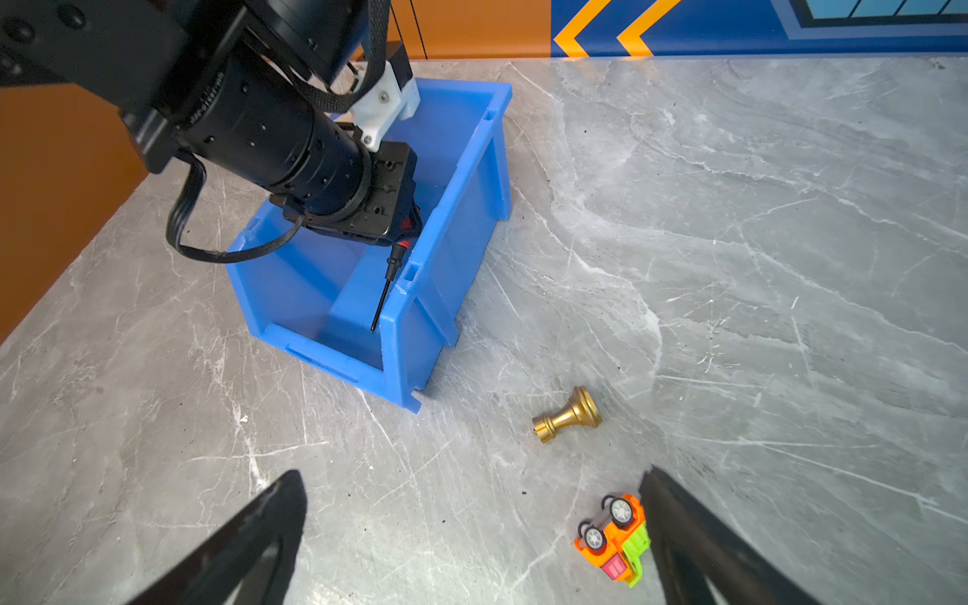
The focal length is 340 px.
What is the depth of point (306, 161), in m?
0.20
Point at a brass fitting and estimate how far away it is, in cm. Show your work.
Location: (580, 412)
Edge pixels: (533, 422), (594, 404)
Apparent size = sqrt((594 - 533)^2 + (422 - 404)^2) = 64 px
Physical size ≈ 4.6 cm
Distance = focal length * physical size / apparent size = 340 * 4.6 / 64 = 24.4 cm
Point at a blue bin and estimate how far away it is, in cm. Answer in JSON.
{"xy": [307, 291], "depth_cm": 31.8}
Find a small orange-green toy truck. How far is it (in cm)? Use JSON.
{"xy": [613, 540], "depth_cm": 20.3}
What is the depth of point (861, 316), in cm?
25.2
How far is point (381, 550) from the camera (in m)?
0.25
